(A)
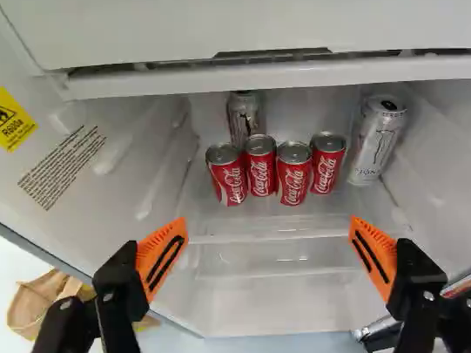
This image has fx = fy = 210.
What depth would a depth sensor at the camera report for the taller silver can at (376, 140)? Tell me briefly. Around 31.0cm.
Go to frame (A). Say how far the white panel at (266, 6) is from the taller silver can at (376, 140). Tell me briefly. 25.3cm or so.
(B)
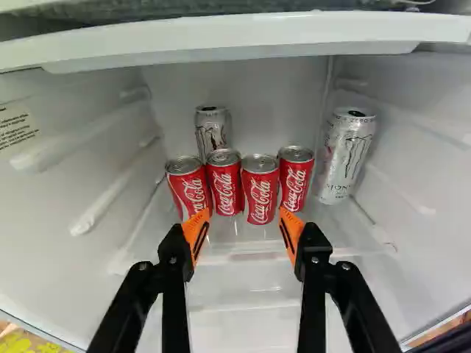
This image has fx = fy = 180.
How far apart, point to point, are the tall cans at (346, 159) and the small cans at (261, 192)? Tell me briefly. Estimated: 13.5cm.
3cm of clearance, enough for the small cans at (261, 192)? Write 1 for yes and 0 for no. 0
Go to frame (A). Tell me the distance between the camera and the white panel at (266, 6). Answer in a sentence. It's 12.4cm away.
